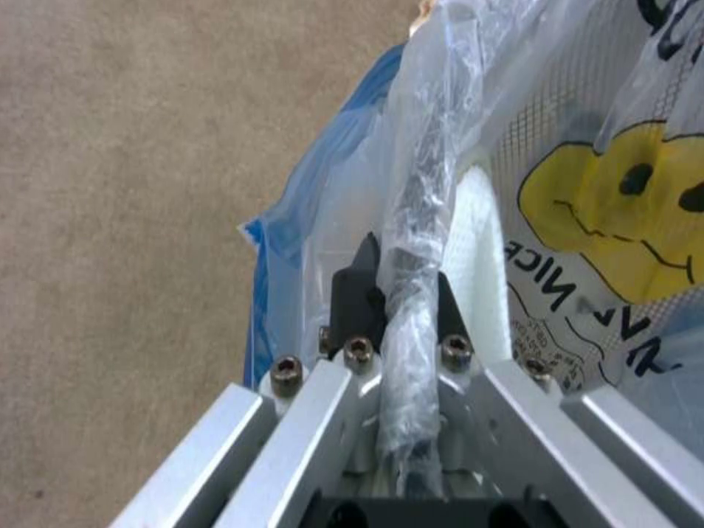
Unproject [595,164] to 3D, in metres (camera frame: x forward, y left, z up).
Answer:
(0.184, -0.127, 0.039)

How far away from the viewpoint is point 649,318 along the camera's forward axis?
8.11 inches

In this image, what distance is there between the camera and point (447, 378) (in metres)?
0.10

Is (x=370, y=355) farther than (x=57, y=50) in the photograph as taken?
No

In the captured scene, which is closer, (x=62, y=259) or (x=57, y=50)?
(x=62, y=259)

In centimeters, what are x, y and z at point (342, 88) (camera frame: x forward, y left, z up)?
(58.2, 1.6, 21.5)

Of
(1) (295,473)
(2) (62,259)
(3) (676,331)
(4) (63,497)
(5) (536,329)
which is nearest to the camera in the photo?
(1) (295,473)

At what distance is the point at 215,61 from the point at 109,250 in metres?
0.26

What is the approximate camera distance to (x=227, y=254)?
0.44 m

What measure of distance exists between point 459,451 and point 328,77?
1.827ft

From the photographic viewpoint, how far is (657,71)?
0.506ft

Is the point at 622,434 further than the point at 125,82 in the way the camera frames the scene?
No

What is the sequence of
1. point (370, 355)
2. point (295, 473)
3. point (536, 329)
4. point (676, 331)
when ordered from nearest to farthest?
point (295, 473) → point (370, 355) → point (676, 331) → point (536, 329)

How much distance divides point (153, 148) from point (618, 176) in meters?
0.48

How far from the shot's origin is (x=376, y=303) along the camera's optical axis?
0.374 feet

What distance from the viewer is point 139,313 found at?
39.2 centimetres

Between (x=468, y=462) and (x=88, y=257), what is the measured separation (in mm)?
444

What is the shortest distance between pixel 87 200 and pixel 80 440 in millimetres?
202

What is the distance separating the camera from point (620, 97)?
6.49 inches

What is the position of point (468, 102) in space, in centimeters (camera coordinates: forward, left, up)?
(12.6, -4.1, 4.3)

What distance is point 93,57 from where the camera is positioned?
1.526ft

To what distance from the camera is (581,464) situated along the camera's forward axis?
0.213ft

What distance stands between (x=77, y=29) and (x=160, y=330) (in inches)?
13.38
